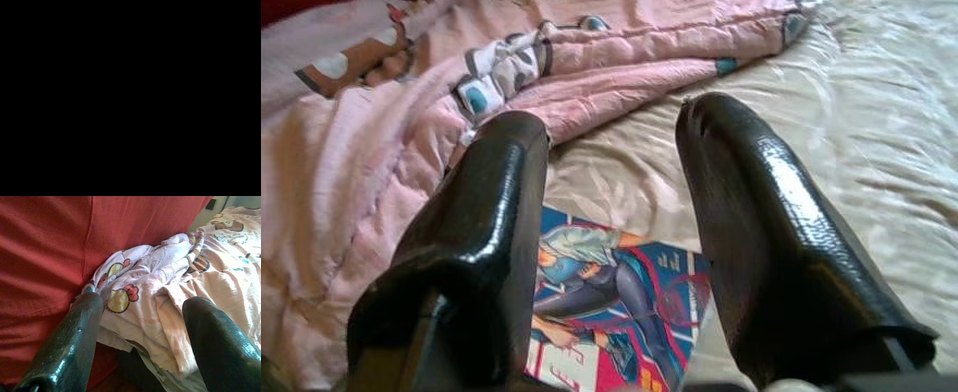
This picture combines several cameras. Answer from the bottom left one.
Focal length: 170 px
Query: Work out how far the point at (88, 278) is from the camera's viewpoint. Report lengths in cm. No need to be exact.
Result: 47 centimeters
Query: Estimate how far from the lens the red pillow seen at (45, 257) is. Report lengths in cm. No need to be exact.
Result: 29 centimeters
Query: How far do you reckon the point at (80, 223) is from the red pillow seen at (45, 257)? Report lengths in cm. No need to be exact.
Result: 9 centimeters
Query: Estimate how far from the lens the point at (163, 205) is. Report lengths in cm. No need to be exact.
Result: 49 centimeters
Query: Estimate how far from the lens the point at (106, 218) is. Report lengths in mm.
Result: 350 millimeters
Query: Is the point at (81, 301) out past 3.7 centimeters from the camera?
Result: yes
